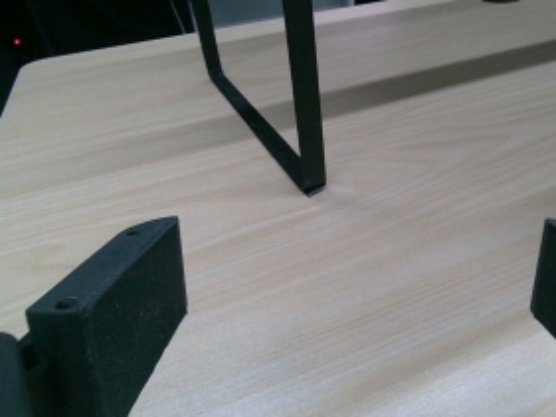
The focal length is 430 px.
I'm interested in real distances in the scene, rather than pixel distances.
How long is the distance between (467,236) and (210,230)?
0.11m

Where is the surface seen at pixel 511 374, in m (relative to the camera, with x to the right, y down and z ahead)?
(0.069, 0.049, 0.120)

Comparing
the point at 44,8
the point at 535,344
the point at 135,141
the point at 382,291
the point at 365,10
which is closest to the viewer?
the point at 535,344

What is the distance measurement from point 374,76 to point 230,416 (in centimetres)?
26.1

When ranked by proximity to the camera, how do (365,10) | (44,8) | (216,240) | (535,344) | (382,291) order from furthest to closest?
(44,8) → (365,10) → (216,240) → (382,291) → (535,344)

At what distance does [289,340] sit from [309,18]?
0.11 metres

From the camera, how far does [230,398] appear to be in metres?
0.13

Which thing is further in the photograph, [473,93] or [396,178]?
[473,93]

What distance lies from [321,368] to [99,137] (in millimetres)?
213

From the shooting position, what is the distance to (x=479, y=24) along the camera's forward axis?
390 millimetres

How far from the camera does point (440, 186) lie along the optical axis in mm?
197

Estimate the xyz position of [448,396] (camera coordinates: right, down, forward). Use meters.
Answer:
(0.048, 0.054, 0.118)

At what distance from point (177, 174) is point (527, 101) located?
8.59 inches

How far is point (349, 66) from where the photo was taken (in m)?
0.33

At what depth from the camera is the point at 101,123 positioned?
29.2 cm

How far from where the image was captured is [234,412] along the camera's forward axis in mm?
123

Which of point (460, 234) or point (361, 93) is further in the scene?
point (361, 93)

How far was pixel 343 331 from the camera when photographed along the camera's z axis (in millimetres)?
140

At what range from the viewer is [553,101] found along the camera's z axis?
254 mm

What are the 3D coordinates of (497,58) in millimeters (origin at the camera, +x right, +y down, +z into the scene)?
(172, -118, 319)

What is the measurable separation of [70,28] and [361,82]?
191.2cm

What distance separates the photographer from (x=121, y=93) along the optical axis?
33.2 centimetres

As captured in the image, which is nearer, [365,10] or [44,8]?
[365,10]
